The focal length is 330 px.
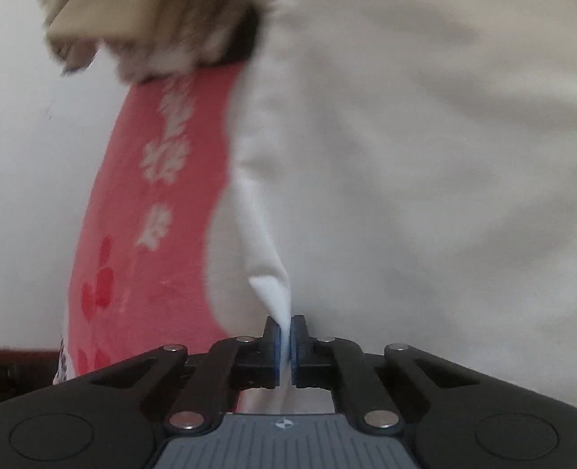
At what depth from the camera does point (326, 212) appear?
153mm

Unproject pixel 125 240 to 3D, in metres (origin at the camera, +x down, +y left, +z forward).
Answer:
(0.005, 0.163, 0.306)

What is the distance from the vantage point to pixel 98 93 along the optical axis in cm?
91.1

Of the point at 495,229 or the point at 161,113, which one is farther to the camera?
the point at 161,113

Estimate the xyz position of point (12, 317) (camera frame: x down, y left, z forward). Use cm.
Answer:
(27.7, 94.2, 81.9)

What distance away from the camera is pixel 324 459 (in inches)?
1.80

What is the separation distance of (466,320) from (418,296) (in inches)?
0.89

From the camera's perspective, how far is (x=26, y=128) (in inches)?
29.66

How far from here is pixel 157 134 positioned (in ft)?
0.98

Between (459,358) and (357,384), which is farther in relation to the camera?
(459,358)

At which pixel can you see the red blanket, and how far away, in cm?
(167,170), 27.6 cm

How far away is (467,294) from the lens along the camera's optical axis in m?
0.11

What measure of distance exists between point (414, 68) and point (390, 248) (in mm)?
87

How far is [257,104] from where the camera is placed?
0.19 metres

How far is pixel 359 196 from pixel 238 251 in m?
0.09

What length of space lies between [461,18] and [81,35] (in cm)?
28.3

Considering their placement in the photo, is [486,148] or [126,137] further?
[126,137]

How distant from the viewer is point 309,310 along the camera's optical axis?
14.7 centimetres
